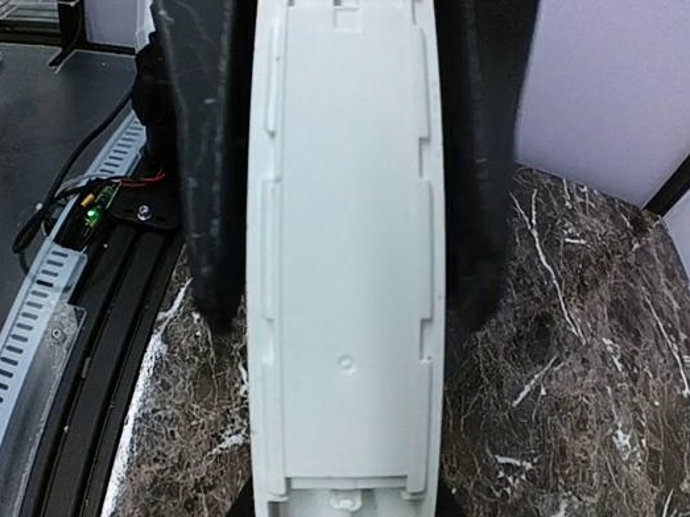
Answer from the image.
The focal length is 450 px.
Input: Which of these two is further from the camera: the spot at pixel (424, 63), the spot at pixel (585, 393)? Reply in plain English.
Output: The spot at pixel (585, 393), by depth.
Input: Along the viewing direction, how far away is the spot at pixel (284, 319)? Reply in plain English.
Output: It's roughly 6.4 centimeters from the lens.
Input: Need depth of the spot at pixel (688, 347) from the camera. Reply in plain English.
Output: Depth: 48.4 centimeters.
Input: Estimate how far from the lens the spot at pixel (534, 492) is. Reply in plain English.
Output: Roughly 33.1 centimeters from the viewpoint.
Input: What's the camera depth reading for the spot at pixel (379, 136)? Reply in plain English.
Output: Looks like 6.6 centimeters.
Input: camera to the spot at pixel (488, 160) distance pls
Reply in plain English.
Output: Depth: 7.4 centimeters.
